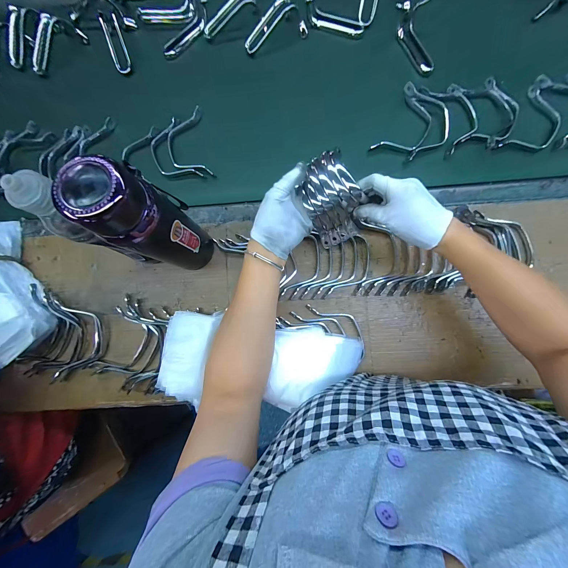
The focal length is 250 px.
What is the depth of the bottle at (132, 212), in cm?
33.0
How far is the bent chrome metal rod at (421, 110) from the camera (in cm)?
44.6
